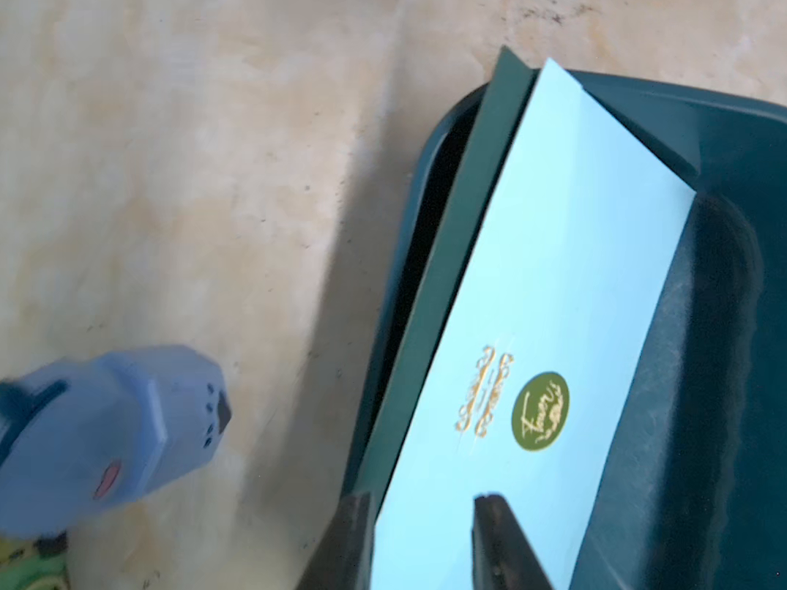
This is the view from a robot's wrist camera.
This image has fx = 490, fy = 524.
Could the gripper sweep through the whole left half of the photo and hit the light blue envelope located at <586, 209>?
No
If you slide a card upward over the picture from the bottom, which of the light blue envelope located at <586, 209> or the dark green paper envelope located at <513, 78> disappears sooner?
The light blue envelope
